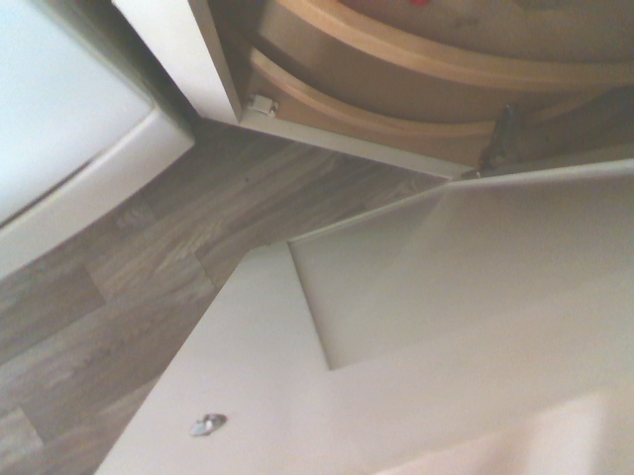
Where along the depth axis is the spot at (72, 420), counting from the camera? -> 87cm.
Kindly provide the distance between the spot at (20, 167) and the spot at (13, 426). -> 55cm.
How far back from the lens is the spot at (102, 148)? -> 55cm.
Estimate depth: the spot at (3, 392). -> 86cm.
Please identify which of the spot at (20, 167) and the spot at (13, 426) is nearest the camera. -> The spot at (20, 167).
